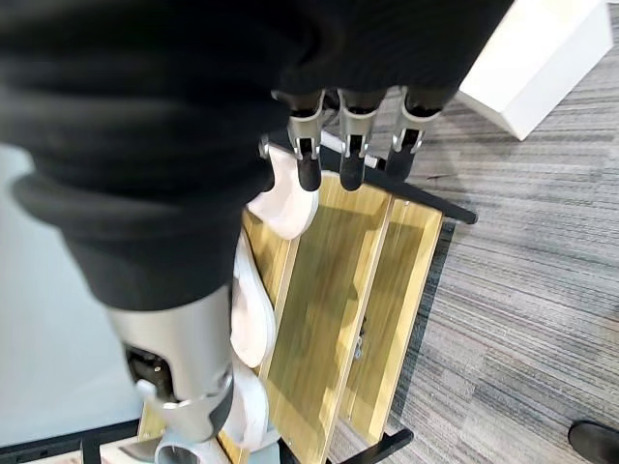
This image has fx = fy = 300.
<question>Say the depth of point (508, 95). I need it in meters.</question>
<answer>0.517</answer>
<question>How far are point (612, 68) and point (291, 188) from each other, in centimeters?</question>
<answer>61.7</answer>
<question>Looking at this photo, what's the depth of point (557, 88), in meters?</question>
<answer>0.537</answer>
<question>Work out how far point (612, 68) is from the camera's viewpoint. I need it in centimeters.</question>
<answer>51.3</answer>
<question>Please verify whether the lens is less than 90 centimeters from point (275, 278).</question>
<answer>yep</answer>
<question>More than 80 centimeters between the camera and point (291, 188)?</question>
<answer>nope</answer>
